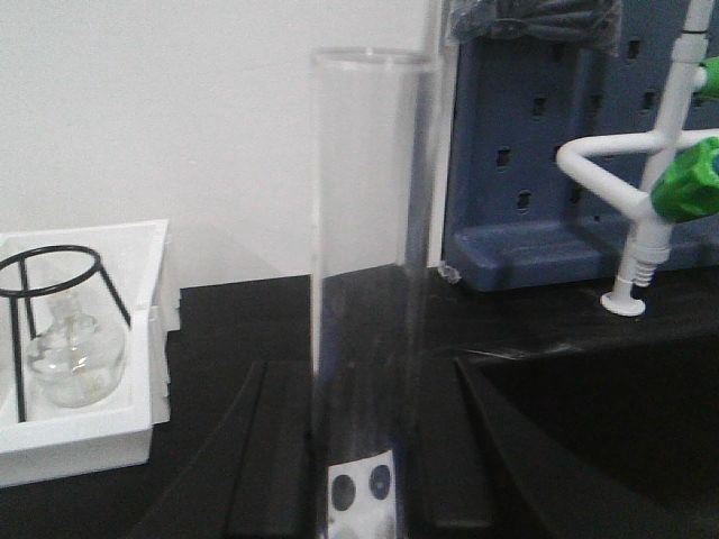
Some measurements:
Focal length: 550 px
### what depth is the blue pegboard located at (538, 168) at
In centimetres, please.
Approx. 66.0 centimetres.

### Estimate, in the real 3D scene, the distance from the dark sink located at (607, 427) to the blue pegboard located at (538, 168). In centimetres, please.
Approx. 29.6 centimetres.

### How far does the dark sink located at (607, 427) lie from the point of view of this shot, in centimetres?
Approx. 59.8 centimetres.

